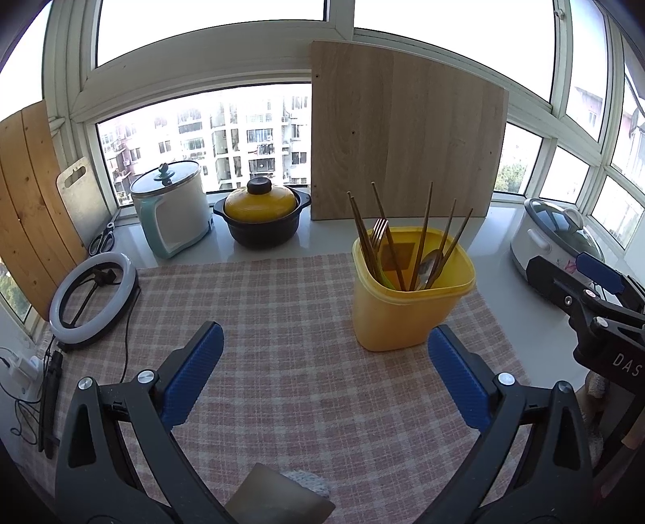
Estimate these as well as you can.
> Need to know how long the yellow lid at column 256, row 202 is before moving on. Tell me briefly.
144mm end to end.
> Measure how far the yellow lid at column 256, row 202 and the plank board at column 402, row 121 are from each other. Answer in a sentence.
They're about 365mm apart.
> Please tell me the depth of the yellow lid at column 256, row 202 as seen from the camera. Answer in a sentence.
The depth is 450mm.
